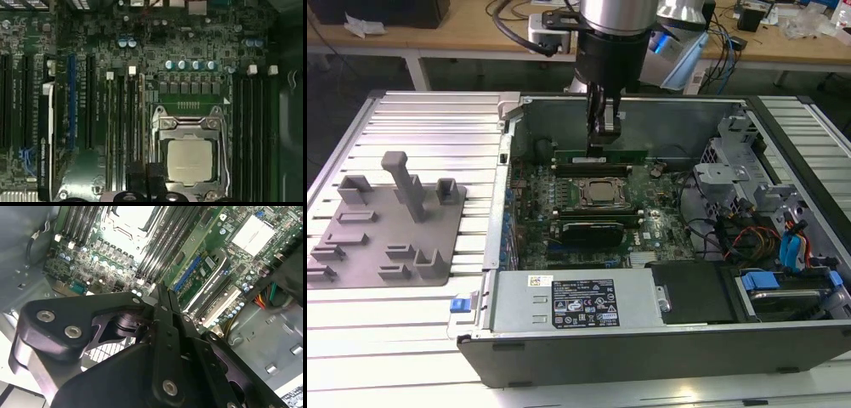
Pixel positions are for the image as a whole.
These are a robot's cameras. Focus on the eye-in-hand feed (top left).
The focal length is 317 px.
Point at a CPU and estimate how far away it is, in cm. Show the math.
Pixel: (189, 160)
Edge pixels: (190, 139), (190, 185)
Span in the image = 185 - 139 = 46 px
Physical span ≈ 4.4 cm
Depth = focal length * physical span / span in the image = 317 * 4.4 / 46 = 30.3 cm
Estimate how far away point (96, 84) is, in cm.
30.8
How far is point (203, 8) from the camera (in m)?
0.284
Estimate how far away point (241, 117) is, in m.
0.311
